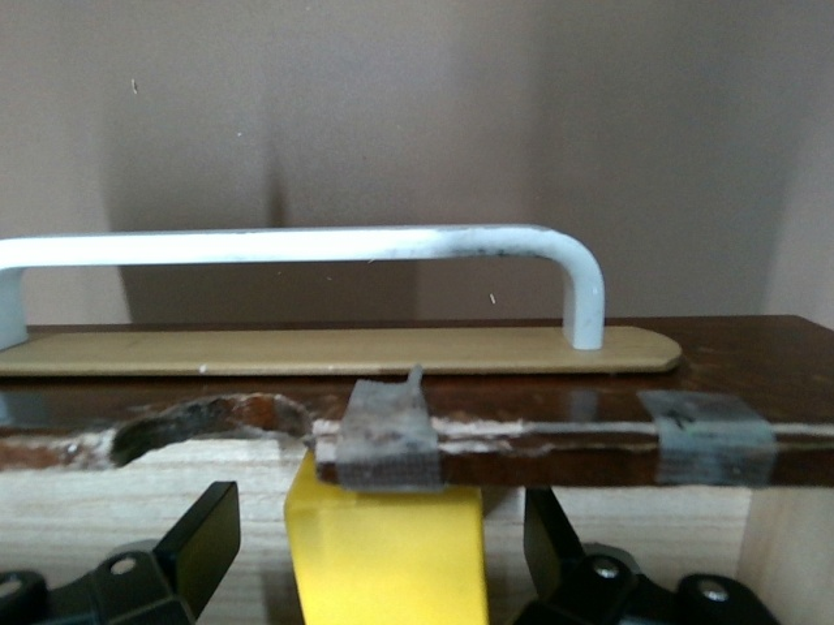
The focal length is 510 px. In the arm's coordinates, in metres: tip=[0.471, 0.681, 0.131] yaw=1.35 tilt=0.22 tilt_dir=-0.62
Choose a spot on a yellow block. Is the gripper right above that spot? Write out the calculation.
Yellow block: pixel (387, 561)
Spot straight below the gripper: (387, 497)
Gap right in the picture: about 0.005 m
Gap up in the picture: about 0.005 m, ignoring height (the point only appears below the landing spot because of the viewpoint)
Picture right, in the arm's axes = (cos(yaw), sin(yaw)) = (cos(1.35), sin(1.35)) = (0.219, 0.976)
Picture up, in the arm's axes = (-sin(yaw), cos(yaw)) = (-0.976, 0.219)
Move = gap right * picture right + gap up * picture up = 0.005 * (0.219, 0.976) + 0.005 * (-0.976, 0.219) = (-0.004, 0.006) m
Target = tip + move = (0.471, 0.681) + (-0.004, 0.006) = (0.467, 0.687) m
Length of the move = sqrt((-0.004)^2 + 0.006^2) = 0.007 m
Lined up (within 0.02 m)? 0.007 < 0.02, so yes
